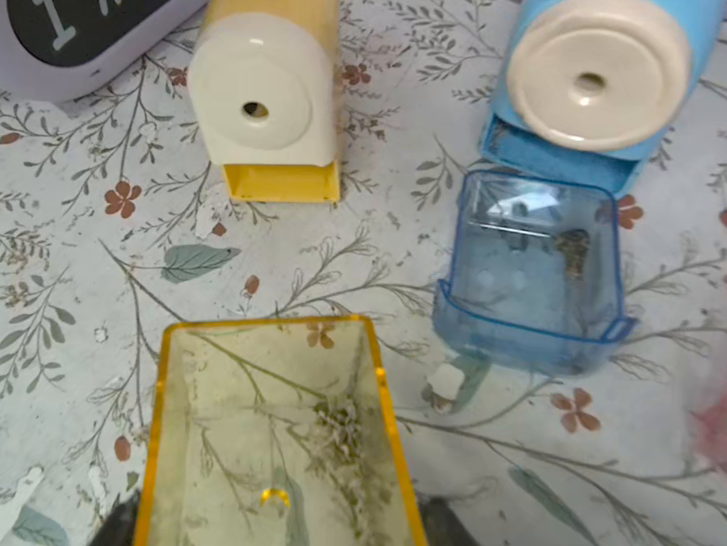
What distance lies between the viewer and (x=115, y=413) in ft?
0.602

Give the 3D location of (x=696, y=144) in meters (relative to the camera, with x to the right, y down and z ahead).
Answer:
(0.134, -0.051, 0.241)

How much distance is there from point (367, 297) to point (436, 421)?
0.158 feet

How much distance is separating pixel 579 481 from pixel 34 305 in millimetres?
206

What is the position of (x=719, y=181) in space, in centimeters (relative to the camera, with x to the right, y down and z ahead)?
(13.7, -3.5, 23.2)

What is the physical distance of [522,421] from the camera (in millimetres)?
188

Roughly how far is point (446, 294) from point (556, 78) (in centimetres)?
7.1

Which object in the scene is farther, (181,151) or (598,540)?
(181,151)

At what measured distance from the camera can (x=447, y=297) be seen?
174mm

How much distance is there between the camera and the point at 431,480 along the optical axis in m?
0.178

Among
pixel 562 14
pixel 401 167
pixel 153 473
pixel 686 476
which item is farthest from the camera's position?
pixel 401 167

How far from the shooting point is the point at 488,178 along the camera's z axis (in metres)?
0.231

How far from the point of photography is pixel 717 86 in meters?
0.257

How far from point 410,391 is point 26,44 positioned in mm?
209

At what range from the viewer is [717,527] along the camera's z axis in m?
0.175

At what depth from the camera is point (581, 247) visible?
0.214 metres

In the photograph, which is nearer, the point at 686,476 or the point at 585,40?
the point at 585,40
